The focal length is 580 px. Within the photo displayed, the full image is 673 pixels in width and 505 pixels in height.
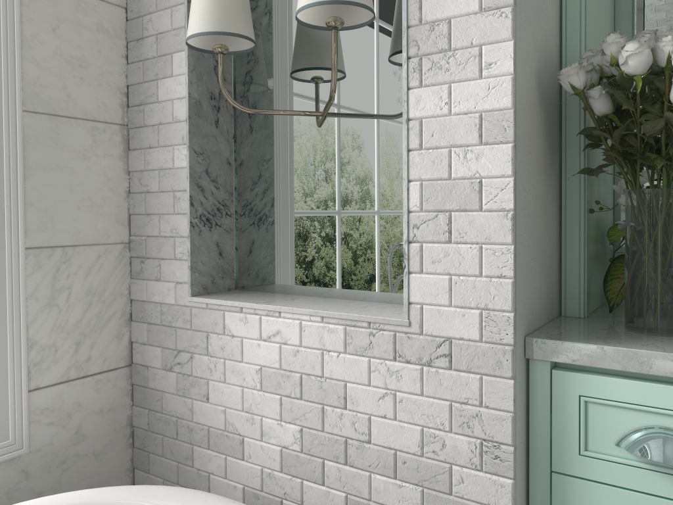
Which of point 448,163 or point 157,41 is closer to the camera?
point 448,163

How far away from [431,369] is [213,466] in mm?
766

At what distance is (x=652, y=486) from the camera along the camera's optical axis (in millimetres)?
1088

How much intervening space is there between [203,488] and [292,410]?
0.44 m

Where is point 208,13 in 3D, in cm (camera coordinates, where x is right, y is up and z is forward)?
(-32, 54, 145)

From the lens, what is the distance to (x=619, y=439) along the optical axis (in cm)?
112

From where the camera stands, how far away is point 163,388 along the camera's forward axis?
5.75 feet

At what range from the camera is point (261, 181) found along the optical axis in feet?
5.76

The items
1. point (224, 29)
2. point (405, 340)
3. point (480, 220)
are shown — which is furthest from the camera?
point (224, 29)

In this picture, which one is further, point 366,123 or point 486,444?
point 366,123

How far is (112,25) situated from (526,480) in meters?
1.67

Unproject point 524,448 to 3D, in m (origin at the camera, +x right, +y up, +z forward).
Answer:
(0.39, -0.46, 1.22)

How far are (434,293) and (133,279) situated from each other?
102 cm

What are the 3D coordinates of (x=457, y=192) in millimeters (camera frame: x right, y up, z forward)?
(252, 73, 1210)

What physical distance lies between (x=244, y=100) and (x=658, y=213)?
1.17 m

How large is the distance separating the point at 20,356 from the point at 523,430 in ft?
4.18

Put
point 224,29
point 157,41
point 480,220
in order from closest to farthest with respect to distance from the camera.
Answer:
point 480,220
point 224,29
point 157,41

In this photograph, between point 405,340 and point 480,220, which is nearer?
point 480,220

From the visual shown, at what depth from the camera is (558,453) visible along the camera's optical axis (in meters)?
1.18

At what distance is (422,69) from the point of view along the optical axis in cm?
125

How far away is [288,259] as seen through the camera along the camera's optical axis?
1.70 m

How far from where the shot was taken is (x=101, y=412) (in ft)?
5.74

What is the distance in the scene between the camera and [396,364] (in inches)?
51.2
